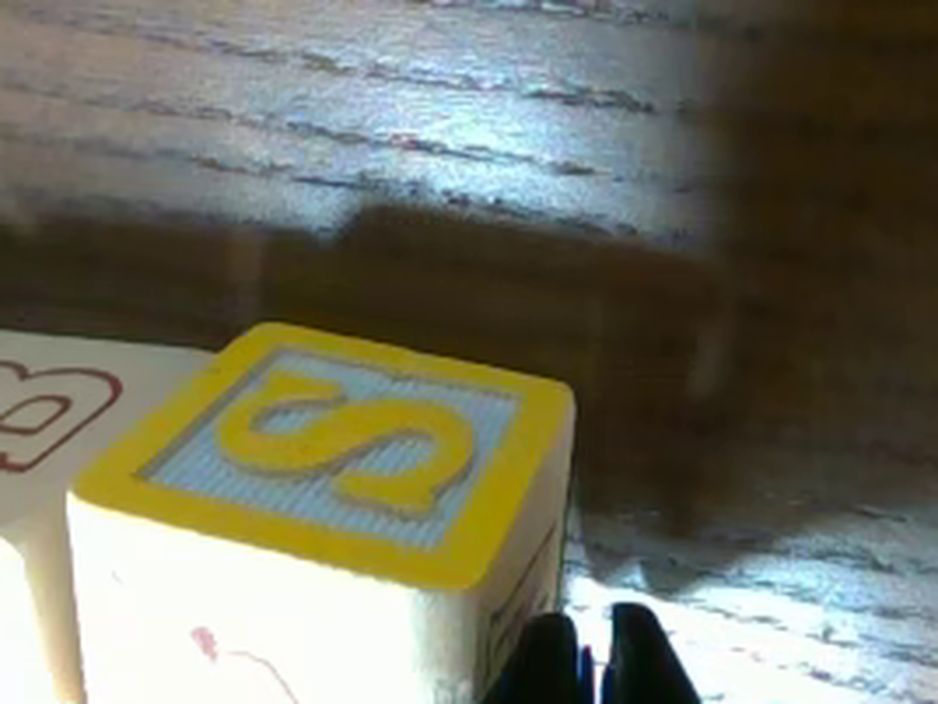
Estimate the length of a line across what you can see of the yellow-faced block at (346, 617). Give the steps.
Real size ≈ 3.0 cm
Edge pixels: (76, 559), (504, 651)
Size in pixels = √((504 − 76)² + (651 − 559)²) = 438 px
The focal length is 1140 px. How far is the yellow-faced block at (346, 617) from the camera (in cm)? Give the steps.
Depth = focal length × real size / size in pixels = 1140 × 3.0 / 438 = 7.8 cm
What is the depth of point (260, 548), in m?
0.074
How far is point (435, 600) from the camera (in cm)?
7.2
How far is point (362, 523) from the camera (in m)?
0.076
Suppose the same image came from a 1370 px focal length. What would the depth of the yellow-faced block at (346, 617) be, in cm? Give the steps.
Depth = focal length × real size / size in pixels = 1370 × 3.0 / 438 = 9.4 cm
